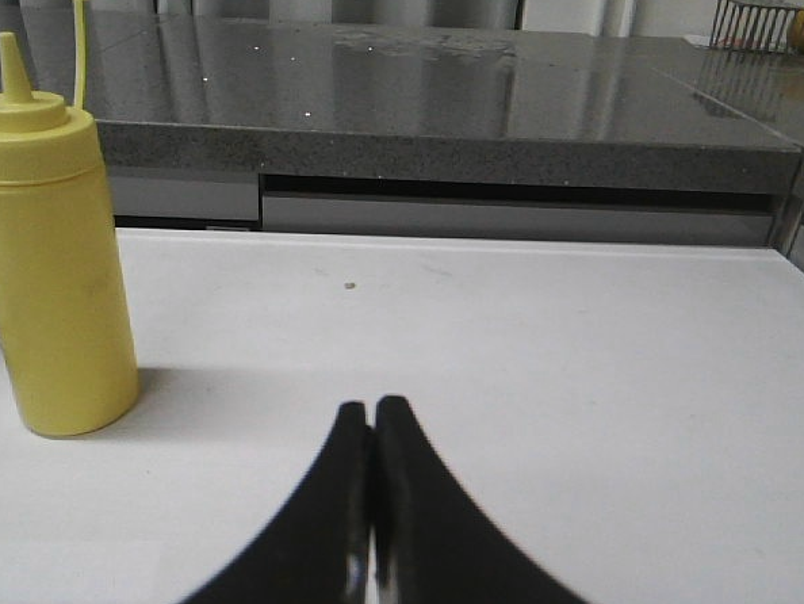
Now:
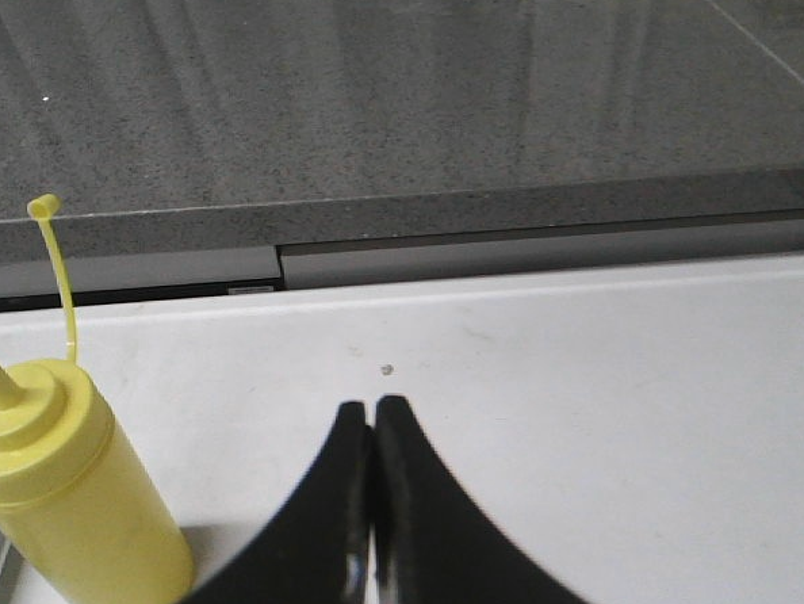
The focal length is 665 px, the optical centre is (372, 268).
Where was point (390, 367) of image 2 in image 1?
[353, 284]
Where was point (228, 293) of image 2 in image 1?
[205, 229]
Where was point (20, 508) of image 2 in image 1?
[5, 183]
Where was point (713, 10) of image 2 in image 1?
[664, 76]
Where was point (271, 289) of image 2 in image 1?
[247, 229]
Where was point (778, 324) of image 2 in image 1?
[716, 286]
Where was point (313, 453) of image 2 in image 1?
[270, 331]
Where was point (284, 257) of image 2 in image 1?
[265, 198]
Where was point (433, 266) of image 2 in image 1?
[403, 223]
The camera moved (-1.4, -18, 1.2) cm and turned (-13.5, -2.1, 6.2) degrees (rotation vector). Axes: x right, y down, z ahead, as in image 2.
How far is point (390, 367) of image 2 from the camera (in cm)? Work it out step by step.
Match in image 1: (353, 284)
Lens distortion: small
Without the rotation = (353, 284) rotated by (13.5, 2.1, -6.2) degrees = (371, 126)
Shift in y = 126 - 367 = -241 px
Pixels from centre = 126 - 268 = -142 px
Depth = (focal length * move down - pixels from centre * move ahead) / shift = (665 * (-18) - (-142) * 1.2) / (-241) = (-11970 - (-170.4)) / (-241) = -11799.6 / (-241) = 49.0 cm
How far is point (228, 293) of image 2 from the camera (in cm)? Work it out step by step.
Match in image 1: (205, 229)
Lens distortion: small
Without the rotation = (205, 229) rotated by (13.5, 2.1, -6.2) degrees = (213, 86)
Shift in y = 86 - 293 = -207 px
Pixels from centre = 86 - 268 = -182 px
Depth = (focal length * move down - pixels from centre * move ahead) / shift = (665 * (-18) - (-182) * 1.2) / (-207) = (-11970 - (-218.4)) / (-207) = -11751.6 / (-207) = 56.8 cm
